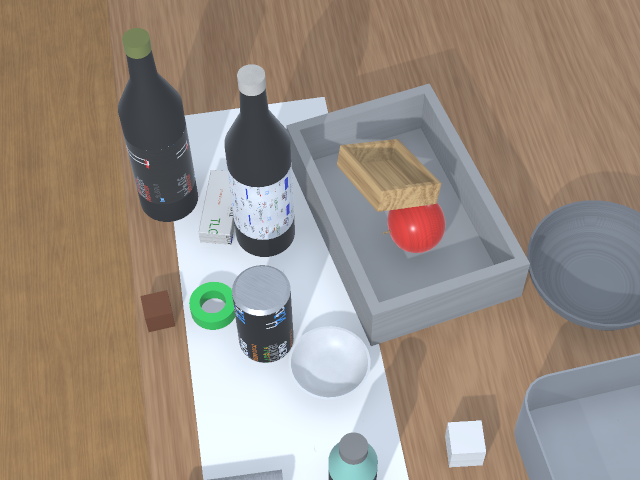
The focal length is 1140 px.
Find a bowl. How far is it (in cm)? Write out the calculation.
Location: (329, 362)
Endpoints: (302, 335), (356, 390)
Size in the image = sqrt((356 - 302)^2 + (390 - 335)^2) = 77 px
Physical size: about 9.3 cm
Depth = focal length * physical size / size in the image = 1140 * 9.3 / 77 = 137.7 cm
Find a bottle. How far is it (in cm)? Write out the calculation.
Location: (156, 135)
Endpoints: (123, 131), (184, 117)
Size in the image = sqrt((184 - 123)^2 + (131 - 117)^2) = 63 px
Physical size: about 7.3 cm
Depth = focal length * physical size / size in the image = 1140 * 7.3 / 63 = 132.1 cm
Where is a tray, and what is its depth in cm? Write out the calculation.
Location: (388, 175)
Endpoints: (349, 179), (428, 170)
Size in the image = sqrt((428 - 349)^2 + (179 - 170)^2) = 80 px
Physical size: about 9.8 cm
Depth = focal length * physical size / size in the image = 1140 * 9.8 / 80 = 139.7 cm
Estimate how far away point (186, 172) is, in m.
1.418
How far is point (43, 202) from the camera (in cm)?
254.3
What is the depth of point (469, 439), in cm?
126.5
